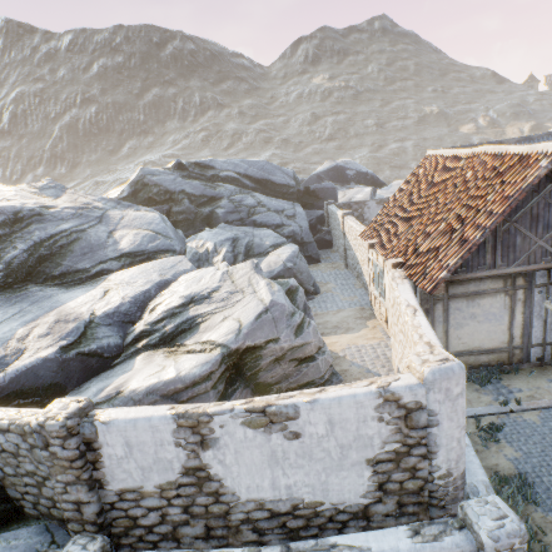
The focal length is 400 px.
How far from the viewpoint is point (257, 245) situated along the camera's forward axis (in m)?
20.7

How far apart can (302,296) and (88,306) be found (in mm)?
6800

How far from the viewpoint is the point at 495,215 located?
9.54 m

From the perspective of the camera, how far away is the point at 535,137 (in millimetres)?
16326

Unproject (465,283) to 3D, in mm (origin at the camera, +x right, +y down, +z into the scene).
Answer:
(5016, 209, 10748)

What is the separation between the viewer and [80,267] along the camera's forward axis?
15372 mm

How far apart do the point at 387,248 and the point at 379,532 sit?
367 inches

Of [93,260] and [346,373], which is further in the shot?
[93,260]

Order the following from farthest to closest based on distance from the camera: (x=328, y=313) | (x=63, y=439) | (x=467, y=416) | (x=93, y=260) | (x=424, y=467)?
(x=328, y=313) → (x=93, y=260) → (x=467, y=416) → (x=424, y=467) → (x=63, y=439)

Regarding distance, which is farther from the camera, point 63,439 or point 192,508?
point 192,508

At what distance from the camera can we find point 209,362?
29.9 feet

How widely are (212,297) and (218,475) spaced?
6.00 metres

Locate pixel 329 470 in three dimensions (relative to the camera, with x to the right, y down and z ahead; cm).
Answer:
(87, 316, 648)

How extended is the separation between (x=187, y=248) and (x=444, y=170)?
489 inches

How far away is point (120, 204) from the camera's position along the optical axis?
20.6 m

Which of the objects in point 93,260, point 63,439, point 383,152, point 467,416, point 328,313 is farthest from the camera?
point 383,152

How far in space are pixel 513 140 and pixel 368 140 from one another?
5875 centimetres

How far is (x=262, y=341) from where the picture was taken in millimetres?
10006

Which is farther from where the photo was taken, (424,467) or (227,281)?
(227,281)

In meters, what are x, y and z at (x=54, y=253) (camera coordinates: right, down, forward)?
(-8.88, -0.89, 15.89)

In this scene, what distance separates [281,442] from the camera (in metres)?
6.32

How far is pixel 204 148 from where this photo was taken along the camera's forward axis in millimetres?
75520

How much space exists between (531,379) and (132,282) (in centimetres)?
1265
